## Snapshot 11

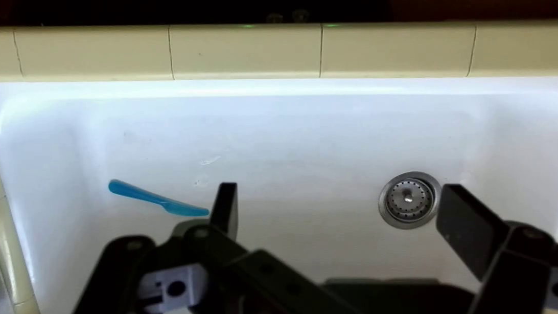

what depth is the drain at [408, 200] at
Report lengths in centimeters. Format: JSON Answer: {"estimate_cm": 69.2}
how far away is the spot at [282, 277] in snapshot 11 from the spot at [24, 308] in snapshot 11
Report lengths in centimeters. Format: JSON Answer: {"estimate_cm": 57.7}
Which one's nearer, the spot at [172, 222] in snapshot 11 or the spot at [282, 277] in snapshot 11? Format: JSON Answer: {"estimate": "spot at [282, 277] in snapshot 11"}
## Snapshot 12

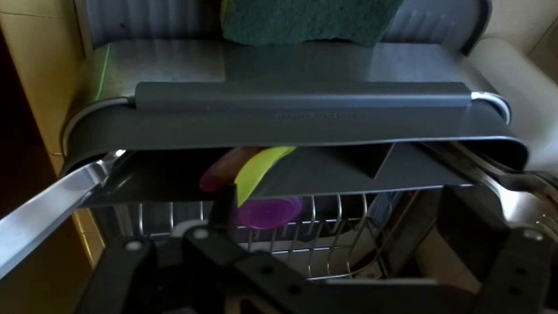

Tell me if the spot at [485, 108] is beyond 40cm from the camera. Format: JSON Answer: {"estimate": false}
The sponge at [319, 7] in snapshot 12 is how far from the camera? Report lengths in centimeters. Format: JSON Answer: {"estimate_cm": 24.5}
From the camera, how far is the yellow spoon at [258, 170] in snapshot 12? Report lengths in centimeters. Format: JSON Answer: {"estimate_cm": 19.9}
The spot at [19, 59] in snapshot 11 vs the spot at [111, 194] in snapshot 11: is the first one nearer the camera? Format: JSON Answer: {"estimate": true}
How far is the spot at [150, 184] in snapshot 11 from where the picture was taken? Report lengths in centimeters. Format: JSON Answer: {"estimate_cm": 63.0}
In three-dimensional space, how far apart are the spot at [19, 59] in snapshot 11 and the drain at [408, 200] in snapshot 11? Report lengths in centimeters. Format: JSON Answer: {"estimate_cm": 62.0}
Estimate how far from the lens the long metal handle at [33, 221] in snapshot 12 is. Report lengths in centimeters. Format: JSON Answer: {"estimate_cm": 18.9}
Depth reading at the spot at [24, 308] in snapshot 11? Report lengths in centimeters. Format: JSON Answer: {"estimate_cm": 50.6}
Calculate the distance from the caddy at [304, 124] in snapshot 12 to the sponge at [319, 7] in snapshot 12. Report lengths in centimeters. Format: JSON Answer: {"estimate_cm": 8.2}
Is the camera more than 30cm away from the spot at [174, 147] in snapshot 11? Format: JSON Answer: {"estimate": true}
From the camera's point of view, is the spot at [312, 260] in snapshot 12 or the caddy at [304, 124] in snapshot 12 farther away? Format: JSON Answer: {"estimate": "spot at [312, 260] in snapshot 12"}
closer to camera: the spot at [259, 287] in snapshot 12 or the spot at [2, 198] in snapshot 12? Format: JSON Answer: {"estimate": "spot at [259, 287] in snapshot 12"}
